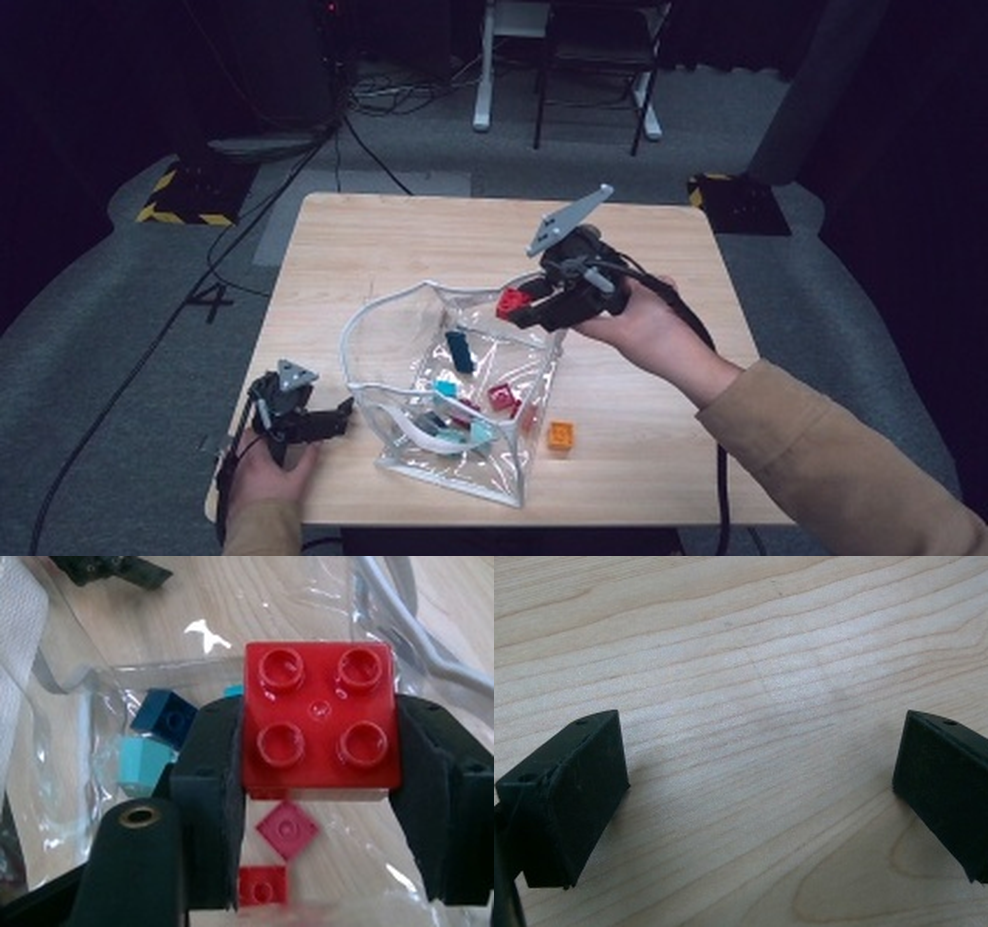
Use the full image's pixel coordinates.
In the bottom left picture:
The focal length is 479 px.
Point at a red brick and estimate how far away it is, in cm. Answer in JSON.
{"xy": [319, 719], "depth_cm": 9.5}
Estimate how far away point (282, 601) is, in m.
0.38
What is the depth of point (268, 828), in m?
0.31
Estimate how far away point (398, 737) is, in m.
0.09
